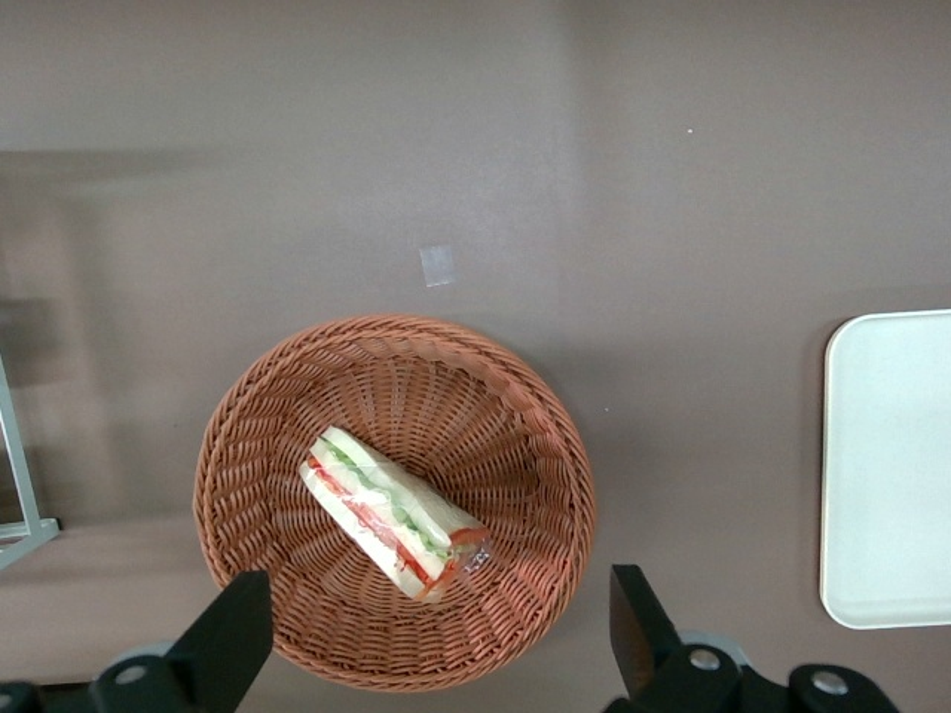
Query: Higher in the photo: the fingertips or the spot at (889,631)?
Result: the fingertips
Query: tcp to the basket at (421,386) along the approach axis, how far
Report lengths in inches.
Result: 11.4 in
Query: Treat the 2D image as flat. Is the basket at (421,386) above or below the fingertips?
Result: above
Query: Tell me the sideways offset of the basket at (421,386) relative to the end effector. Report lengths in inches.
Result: left: 1.3 in
